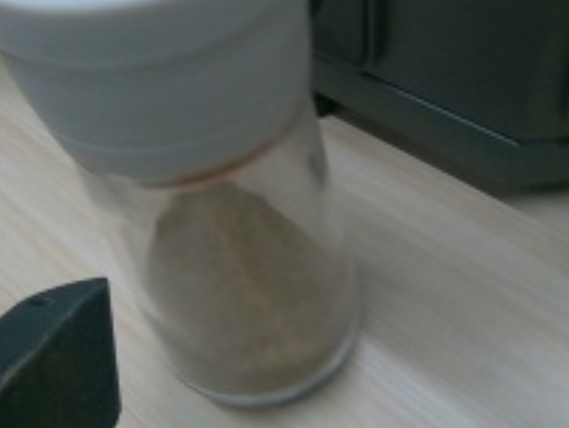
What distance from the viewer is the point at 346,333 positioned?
0.19 m

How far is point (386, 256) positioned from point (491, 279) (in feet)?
0.12

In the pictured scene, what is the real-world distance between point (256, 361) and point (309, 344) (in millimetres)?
16

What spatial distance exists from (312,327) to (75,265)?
0.365ft

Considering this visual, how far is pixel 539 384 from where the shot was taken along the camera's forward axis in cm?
18.0

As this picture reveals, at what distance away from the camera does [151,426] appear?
0.19m

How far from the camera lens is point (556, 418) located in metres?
0.17

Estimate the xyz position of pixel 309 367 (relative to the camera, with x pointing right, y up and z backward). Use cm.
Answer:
(0.8, -4.5, -17.8)

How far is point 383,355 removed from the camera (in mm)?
195

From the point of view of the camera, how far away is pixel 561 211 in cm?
22.3

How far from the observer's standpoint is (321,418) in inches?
7.23

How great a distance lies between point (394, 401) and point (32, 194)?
17.6 centimetres

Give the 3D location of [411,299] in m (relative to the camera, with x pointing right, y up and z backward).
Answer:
(0.044, -0.029, -0.207)

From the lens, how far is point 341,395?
18.7 cm

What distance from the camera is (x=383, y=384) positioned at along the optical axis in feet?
0.62

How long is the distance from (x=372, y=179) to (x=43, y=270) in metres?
0.13

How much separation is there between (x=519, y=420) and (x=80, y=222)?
180 millimetres

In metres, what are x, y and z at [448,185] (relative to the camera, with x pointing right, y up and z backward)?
(0.065, 0.011, -0.239)
